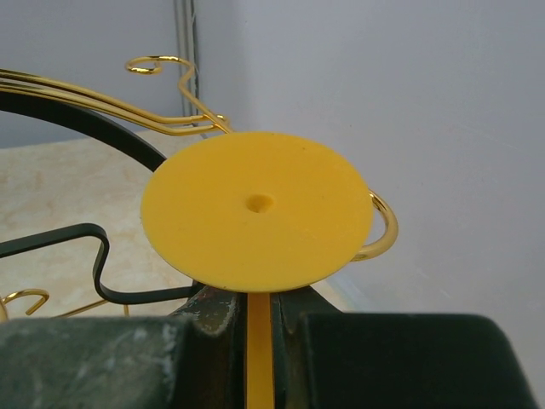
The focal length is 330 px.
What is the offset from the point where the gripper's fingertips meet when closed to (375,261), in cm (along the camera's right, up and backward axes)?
(12.6, -4.3, -24.4)

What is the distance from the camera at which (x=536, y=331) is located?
0.823 ft

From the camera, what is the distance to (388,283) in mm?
381

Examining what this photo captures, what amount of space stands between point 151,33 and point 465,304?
2.587 ft

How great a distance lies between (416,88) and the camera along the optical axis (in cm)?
29.7

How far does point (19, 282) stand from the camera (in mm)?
397

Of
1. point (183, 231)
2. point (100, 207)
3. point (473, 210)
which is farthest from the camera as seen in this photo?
point (100, 207)

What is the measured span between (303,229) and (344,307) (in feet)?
1.102

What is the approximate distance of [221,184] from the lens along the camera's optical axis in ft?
0.363

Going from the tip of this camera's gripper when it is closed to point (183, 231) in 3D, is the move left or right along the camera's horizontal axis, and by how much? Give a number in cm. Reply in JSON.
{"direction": "left", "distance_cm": 2.2}

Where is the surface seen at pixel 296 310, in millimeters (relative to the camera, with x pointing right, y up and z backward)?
(6, -25, -80)

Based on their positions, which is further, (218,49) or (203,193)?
(218,49)

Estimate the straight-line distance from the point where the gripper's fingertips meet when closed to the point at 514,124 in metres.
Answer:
0.210

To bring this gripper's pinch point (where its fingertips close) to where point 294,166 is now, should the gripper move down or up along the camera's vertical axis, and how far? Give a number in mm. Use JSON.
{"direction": "up", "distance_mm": 35}

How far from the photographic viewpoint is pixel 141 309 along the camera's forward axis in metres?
0.379

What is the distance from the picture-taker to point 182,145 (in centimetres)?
73.3

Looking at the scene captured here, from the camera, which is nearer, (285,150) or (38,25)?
(285,150)

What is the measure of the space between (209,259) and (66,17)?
0.796m

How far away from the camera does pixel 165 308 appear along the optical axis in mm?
384

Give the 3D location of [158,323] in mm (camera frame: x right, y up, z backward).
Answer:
(-11, -12, -33)

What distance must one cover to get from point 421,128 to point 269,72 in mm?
294

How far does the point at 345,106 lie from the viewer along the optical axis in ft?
1.265

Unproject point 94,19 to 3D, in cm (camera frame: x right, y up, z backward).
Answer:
(-36.7, 38.8, -68.1)

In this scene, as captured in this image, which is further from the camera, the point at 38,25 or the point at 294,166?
the point at 38,25

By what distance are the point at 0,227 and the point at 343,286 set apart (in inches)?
19.38

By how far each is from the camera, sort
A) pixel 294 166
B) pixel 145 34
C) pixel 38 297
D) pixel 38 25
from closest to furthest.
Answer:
pixel 294 166 → pixel 38 297 → pixel 38 25 → pixel 145 34

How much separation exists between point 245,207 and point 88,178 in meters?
0.594
